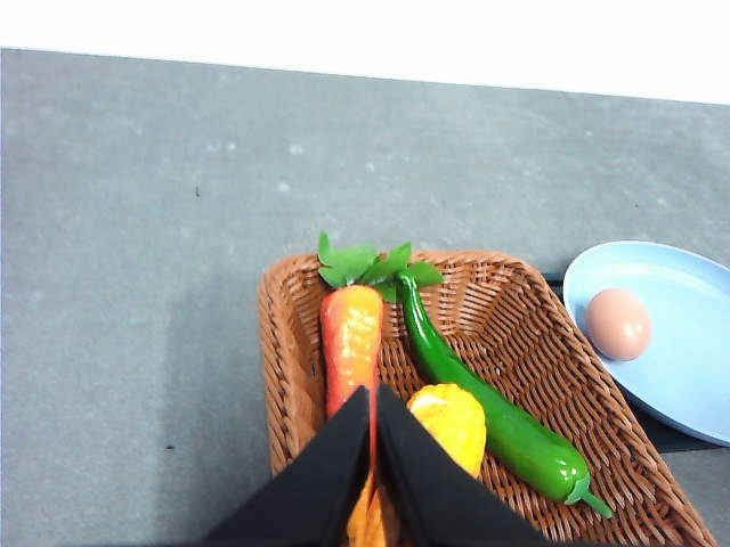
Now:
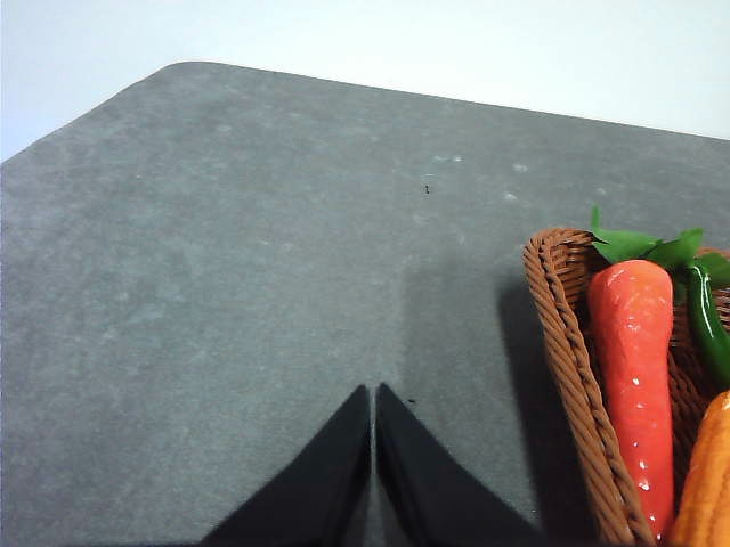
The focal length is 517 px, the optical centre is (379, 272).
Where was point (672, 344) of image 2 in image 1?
[401, 334]
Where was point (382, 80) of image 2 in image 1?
[148, 49]
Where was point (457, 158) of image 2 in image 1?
[231, 146]
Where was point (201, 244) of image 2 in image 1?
out of view
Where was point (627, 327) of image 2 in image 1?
[340, 353]
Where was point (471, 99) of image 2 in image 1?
[250, 63]
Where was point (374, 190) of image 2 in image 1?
[138, 203]
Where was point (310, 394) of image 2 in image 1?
[66, 467]
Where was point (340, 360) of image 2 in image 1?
[97, 421]
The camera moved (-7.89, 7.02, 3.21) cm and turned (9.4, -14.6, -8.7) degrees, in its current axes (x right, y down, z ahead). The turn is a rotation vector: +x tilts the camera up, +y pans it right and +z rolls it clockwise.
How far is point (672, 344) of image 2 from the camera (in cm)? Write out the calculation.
In image 1: (401, 334)
Lens distortion: small
With the camera's turn undone = (401, 334) rotated by (-9.4, 14.6, 8.7) degrees = (523, 441)
Parallax in x = 523 - 672 = -149 px
Pixels from centre = 523 - 379 = 144 px
Depth = (focal length × move right - pixels from centre × move ahead) / parallax = (517 × (-7.89) - 144 × 3.21) / (-149) = (-4079.13 - 462.24) / (-149) = -4541.37 / (-149) = 30.5 cm
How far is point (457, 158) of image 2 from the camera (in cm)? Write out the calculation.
In image 1: (231, 146)
Lens distortion: small
With the camera's turn undone = (231, 146) rotated by (-9.4, 14.6, 8.7) degrees = (382, 226)
Parallax in x = 382 - 457 = -75 px
Pixels from centre = 382 - 379 = 3 px
Depth = (focal length × move right - pixels from centre × move ahead) / parallax = (517 × (-7.89) - 3 × 3.21) / (-75) = (-4079.13 - 9.63) / (-75) = -4088.76 / (-75) = 54.5 cm
